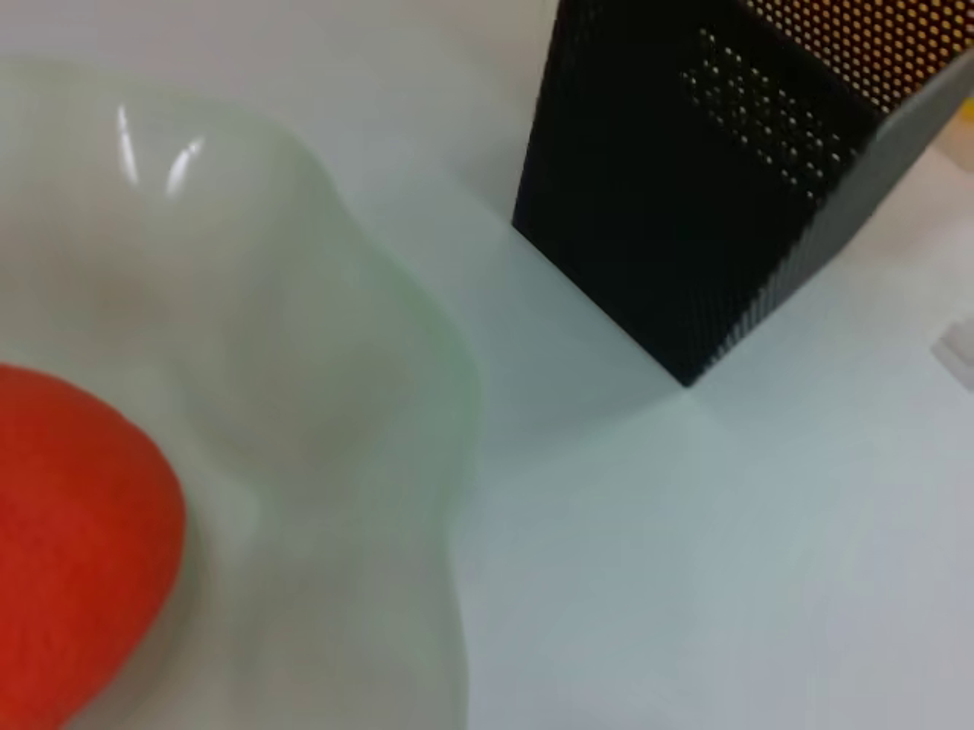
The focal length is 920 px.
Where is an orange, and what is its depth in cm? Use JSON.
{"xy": [70, 578], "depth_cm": 16.3}
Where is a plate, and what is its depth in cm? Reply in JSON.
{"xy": [387, 458], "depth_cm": 23.0}
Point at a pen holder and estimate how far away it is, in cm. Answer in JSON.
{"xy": [717, 181], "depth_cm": 19.4}
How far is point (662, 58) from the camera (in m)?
0.185
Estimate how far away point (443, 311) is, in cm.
25.5
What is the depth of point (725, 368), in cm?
25.6
